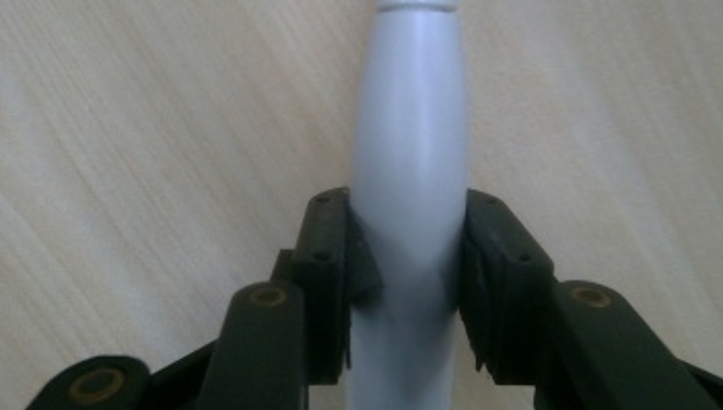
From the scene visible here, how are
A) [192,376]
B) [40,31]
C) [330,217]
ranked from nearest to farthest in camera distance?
[192,376] < [330,217] < [40,31]

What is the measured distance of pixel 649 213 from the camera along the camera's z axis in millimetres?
128

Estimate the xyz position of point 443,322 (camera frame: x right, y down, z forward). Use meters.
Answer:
(0.016, 0.023, 0.088)

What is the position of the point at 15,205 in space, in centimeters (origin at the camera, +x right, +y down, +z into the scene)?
(-9.9, 0.0, 12.7)

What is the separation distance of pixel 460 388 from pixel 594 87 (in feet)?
0.314

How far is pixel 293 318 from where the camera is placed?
65 millimetres

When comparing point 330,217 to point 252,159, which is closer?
point 330,217

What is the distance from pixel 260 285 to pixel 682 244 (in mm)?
124

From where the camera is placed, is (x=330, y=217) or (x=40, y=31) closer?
(x=330, y=217)

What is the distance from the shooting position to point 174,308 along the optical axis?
13.3 centimetres

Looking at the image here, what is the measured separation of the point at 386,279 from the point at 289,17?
2.97 inches

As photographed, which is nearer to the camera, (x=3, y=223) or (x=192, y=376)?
(x=192, y=376)

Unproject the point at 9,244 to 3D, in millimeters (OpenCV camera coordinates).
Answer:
(-103, 11, 129)

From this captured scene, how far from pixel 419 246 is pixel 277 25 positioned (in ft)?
0.241

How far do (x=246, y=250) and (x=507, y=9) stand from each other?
0.322 feet

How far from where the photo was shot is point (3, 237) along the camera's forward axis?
0.129 metres

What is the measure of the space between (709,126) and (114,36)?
0.543ft

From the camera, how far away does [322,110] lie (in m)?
0.122

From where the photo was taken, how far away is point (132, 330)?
134 mm

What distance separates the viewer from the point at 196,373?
6.7 centimetres

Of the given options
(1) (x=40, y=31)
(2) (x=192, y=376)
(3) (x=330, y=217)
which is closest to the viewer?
(2) (x=192, y=376)

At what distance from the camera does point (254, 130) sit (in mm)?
123

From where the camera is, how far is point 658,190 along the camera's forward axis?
127 millimetres
